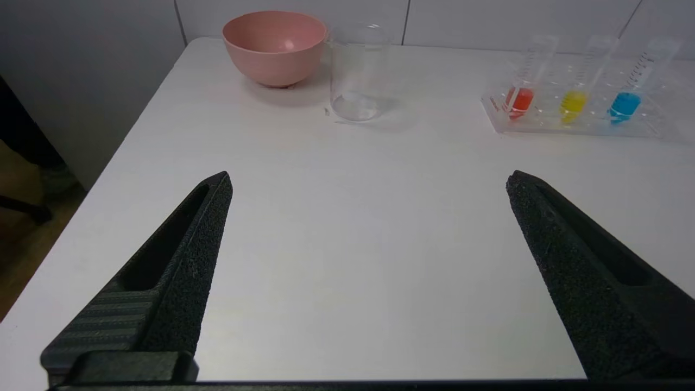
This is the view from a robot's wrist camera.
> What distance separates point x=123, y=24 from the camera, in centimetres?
62.9 cm
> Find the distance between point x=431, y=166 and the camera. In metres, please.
0.426 m
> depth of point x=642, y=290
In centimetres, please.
7.1 cm
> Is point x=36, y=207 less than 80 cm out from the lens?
No
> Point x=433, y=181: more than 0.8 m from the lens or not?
No
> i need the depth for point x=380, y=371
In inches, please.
10.6 in
